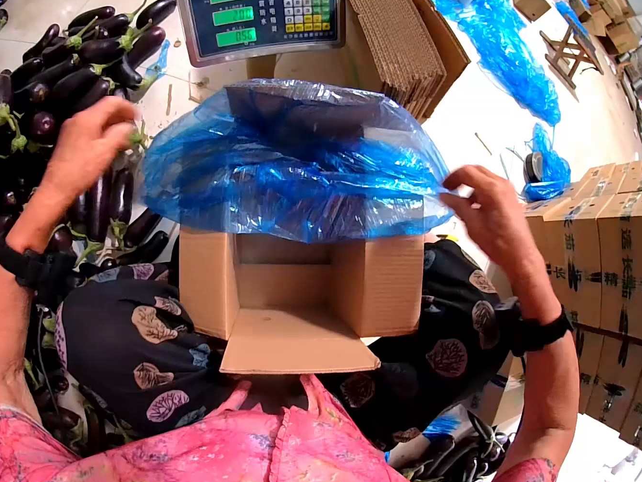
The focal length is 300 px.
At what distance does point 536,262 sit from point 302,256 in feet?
1.419

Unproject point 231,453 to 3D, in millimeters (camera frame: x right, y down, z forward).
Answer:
(-74, 192, 207)

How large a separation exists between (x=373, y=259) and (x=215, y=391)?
26.5 centimetres

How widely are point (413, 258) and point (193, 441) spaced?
13.50 inches

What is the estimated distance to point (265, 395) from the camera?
37.4cm

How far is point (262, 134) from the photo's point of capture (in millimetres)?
367

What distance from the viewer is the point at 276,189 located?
365mm

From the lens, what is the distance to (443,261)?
44.8cm

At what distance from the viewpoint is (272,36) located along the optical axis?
0.352 m

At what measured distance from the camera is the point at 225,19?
31.2 cm

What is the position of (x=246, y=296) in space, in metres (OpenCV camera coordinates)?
(-0.143, 0.108, 0.553)

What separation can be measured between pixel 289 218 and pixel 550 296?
0.321m

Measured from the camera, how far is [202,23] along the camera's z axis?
12.07 inches

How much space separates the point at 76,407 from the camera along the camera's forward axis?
21.51 inches

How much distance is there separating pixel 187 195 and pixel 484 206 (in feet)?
1.173

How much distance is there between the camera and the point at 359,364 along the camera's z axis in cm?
30.6

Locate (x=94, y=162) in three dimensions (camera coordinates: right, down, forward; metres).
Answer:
(-0.209, -0.075, 0.209)

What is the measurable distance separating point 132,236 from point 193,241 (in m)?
0.291
